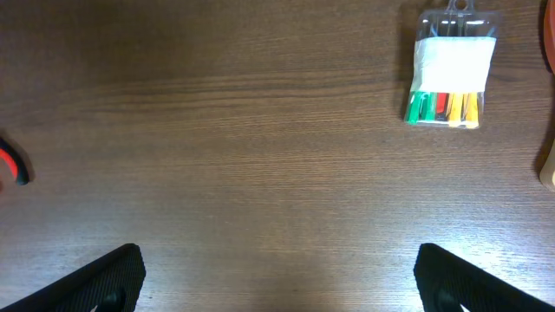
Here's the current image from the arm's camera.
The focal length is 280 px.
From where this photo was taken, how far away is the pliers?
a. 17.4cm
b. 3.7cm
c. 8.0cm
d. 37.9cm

d

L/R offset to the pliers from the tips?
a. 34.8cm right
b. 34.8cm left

b

